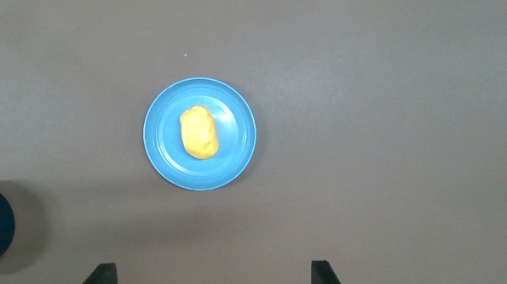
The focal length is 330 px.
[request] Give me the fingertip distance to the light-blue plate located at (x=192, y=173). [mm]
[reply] Roughly 436 millimeters
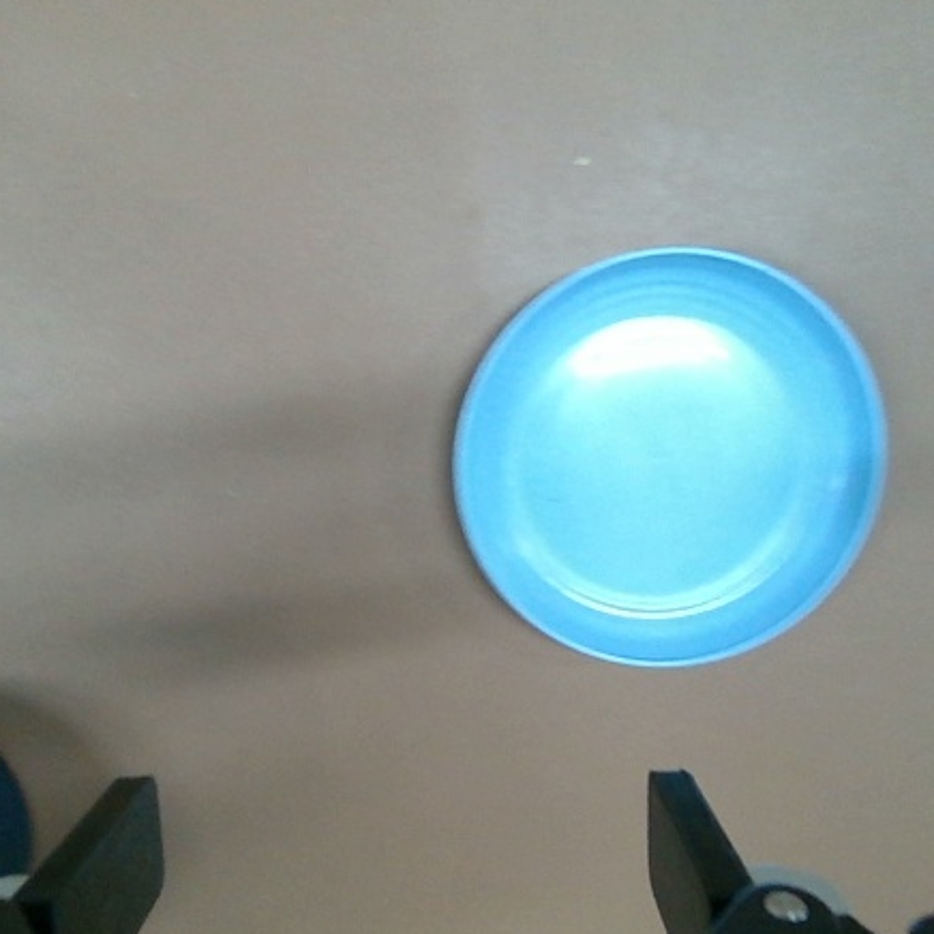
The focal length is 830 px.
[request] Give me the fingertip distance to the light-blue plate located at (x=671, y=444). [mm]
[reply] Roughly 273 millimeters
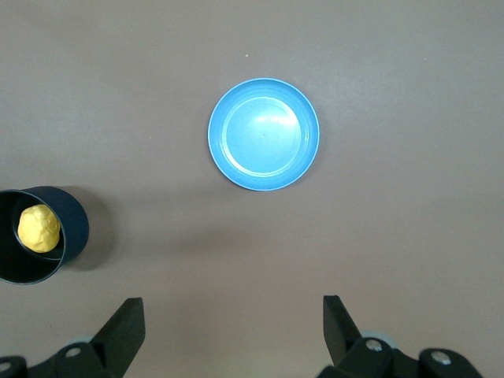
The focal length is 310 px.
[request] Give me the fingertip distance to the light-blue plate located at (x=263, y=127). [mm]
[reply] Roughly 427 millimeters
